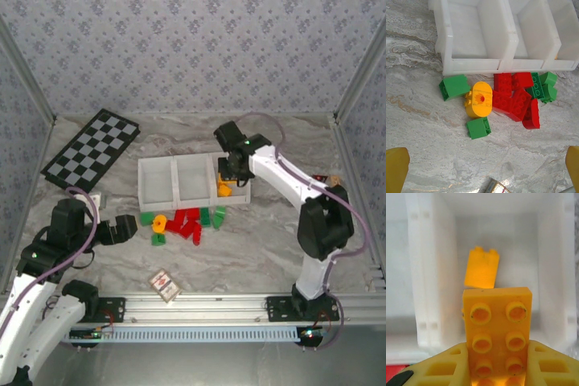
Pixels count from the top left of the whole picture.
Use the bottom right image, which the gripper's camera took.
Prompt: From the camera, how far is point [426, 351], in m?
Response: 0.147 m

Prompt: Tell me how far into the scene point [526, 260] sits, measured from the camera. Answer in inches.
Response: 8.0 in

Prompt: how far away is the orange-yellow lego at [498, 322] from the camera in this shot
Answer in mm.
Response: 79 mm

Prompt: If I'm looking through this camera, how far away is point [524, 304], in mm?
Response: 76 mm

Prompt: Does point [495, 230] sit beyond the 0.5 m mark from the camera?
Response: no

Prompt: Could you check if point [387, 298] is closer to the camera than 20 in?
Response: yes

